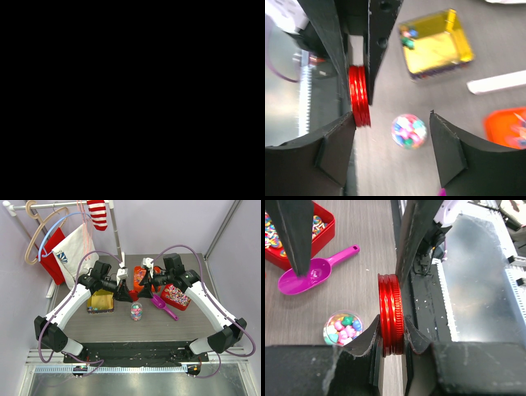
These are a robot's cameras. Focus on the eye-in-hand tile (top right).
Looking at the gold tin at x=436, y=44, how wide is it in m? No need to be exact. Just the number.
0.18
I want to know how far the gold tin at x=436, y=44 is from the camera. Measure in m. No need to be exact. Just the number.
0.48
